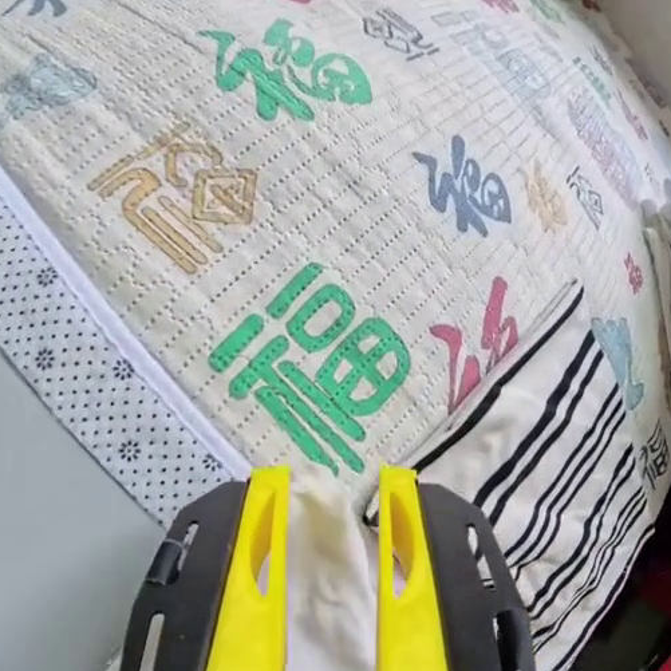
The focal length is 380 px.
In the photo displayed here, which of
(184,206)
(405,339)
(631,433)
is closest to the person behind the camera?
(184,206)

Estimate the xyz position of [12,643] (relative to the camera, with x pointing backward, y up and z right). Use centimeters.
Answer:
(-9.1, -12.4, -15.4)

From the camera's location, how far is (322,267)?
0.191 meters

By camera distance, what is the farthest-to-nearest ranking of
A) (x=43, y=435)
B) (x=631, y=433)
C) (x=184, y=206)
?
1. (x=631, y=433)
2. (x=184, y=206)
3. (x=43, y=435)

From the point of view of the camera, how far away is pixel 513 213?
0.843ft

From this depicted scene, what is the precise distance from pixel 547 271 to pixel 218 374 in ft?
0.792

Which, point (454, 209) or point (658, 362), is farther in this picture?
point (658, 362)

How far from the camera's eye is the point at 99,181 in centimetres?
15.7

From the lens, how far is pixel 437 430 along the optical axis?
200 millimetres

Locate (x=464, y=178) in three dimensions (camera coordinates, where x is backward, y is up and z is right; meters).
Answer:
(-0.242, 0.108, 0.083)

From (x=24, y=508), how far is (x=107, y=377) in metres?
0.068

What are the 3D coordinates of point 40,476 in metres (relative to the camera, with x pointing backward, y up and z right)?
(-0.120, -0.048, -0.124)

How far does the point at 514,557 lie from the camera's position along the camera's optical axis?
0.661 feet

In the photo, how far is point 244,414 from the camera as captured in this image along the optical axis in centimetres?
16.4

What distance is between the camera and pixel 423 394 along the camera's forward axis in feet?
0.662

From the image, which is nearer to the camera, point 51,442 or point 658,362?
point 51,442

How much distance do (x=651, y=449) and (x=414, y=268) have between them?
13.99 inches

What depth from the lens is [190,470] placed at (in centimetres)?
14.7

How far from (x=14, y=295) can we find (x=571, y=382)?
0.340 m

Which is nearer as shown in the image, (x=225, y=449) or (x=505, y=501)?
(x=225, y=449)

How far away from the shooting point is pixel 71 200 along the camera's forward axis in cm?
15.0

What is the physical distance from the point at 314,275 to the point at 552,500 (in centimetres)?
22.2

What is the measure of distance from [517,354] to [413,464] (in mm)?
101
